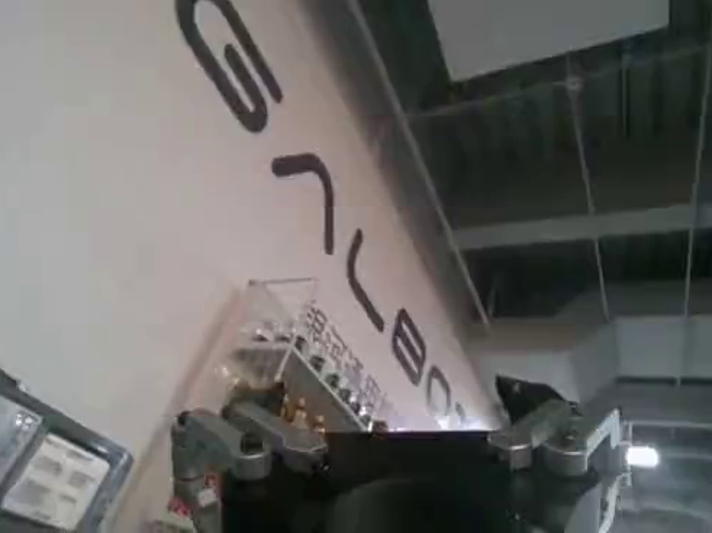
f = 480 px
Prompt: The point at (102, 400) nearer to the lens than the point at (147, 129)? Format: JSON
Response: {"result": true}

Prompt: In this picture, how far from the camera is the point at (663, 197)? In m, please. Format: JSON
Response: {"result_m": 3.47}

Prompt: Camera-to-point at (603, 228) range? In m, please. Format: JSON
Response: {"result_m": 3.75}

Prompt: How far from the camera would you say the point at (200, 315) is? In m, please. Format: JSON
Response: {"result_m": 2.03}

Prompt: Find the distance between the point at (192, 367) and the camera. In m, please. Format: JSON
Response: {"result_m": 1.96}

